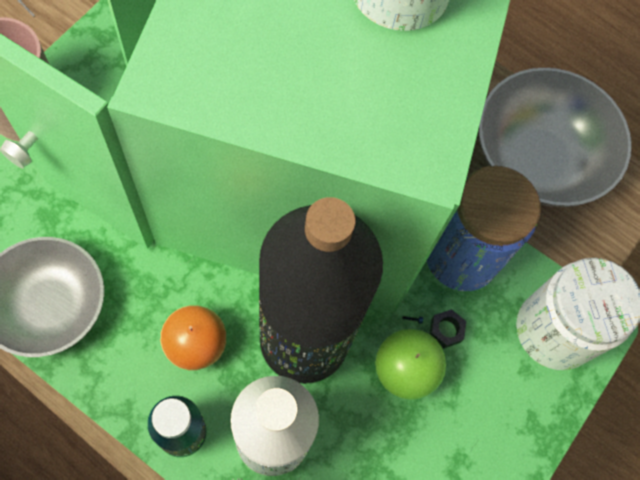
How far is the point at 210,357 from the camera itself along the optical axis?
72.0 centimetres

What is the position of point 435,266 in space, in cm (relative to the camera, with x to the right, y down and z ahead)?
(11.5, 2.6, 78.4)

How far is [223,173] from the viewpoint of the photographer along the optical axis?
590 millimetres

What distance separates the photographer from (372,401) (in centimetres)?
75.7

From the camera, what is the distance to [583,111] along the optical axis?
2.832 feet

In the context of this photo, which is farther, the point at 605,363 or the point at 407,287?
the point at 605,363

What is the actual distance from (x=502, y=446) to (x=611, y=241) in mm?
252

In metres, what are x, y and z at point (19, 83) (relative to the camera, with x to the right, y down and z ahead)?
(-0.222, -0.115, 0.582)

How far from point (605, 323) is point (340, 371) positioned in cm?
24.8

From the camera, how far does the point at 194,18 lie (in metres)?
0.575

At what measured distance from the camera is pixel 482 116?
819 millimetres

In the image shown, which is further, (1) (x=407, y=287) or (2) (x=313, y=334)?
(1) (x=407, y=287)

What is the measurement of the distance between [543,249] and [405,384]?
228 mm

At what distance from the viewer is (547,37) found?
5.547 ft

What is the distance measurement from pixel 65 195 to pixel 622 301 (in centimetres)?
54.8

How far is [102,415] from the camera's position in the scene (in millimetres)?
735

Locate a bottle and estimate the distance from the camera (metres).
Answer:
(177,426), 0.643 metres

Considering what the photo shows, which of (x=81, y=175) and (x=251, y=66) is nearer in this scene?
(x=251, y=66)
